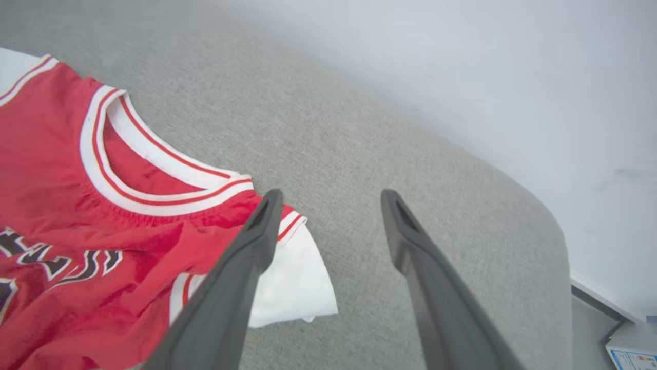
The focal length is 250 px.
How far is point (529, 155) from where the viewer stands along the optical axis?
0.443 m

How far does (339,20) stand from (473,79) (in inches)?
9.46

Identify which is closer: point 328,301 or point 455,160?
point 328,301

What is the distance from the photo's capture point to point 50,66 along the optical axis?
223 mm

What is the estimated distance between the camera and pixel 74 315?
5.62 inches

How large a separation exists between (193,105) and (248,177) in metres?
0.100

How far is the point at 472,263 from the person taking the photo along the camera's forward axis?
0.823 ft

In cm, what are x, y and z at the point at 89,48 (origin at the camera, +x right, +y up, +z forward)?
(-24.6, 14.0, 24.6)

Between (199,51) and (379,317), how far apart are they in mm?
335

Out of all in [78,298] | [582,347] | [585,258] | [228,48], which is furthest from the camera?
[582,347]

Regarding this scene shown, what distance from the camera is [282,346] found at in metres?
0.177

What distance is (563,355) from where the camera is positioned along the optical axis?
24.0 cm

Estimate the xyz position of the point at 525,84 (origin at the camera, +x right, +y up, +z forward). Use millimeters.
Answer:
(299, 149, 365)

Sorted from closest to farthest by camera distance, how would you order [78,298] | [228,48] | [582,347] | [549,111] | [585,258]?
1. [78,298]
2. [228,48]
3. [549,111]
4. [585,258]
5. [582,347]

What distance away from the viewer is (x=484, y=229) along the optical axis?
0.908ft

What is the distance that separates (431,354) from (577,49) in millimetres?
446

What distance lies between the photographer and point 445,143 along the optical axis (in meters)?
0.342

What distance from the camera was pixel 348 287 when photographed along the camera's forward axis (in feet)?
0.677

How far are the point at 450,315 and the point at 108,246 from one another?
0.655 feet

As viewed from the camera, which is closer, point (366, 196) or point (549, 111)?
point (366, 196)

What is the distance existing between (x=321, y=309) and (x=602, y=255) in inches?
28.92

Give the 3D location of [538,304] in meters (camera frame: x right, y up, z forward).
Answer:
(0.224, -0.129, 0.256)

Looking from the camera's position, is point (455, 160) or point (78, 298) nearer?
point (78, 298)
